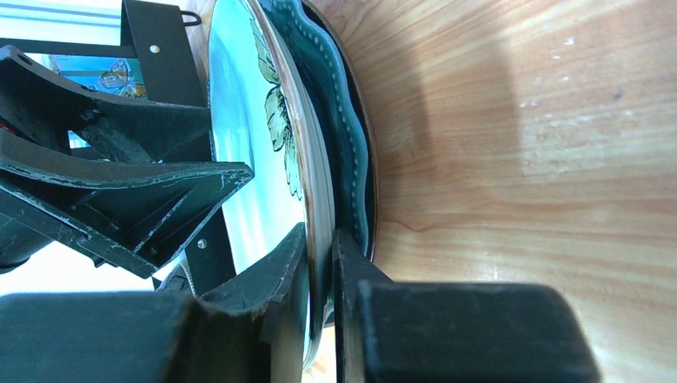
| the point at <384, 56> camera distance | 7 in |
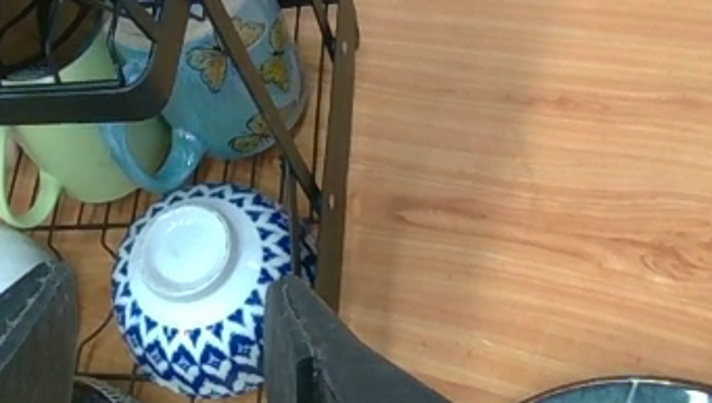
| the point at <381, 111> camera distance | 21 in |
